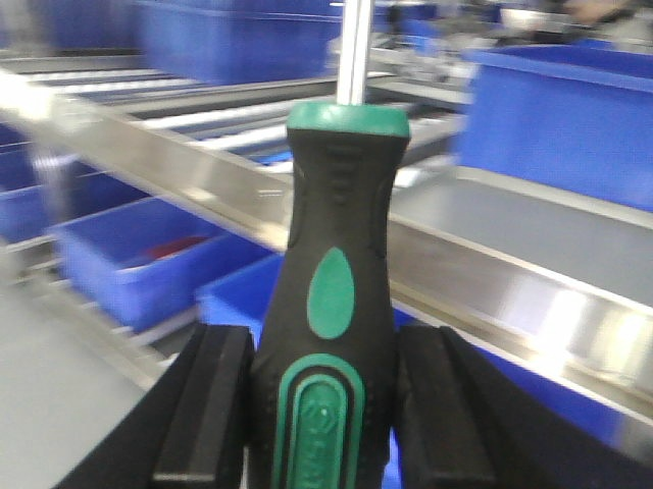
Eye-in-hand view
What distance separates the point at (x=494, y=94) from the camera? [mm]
About 644 mm.
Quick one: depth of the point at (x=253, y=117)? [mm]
Depth: 1014 mm.
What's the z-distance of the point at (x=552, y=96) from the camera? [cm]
It's roughly 60.8 cm from the lens.
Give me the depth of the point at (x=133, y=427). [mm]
Roughly 77 mm.
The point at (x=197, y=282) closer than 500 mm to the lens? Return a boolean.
false
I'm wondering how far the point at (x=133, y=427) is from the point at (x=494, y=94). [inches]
The distance is about 25.5 in.
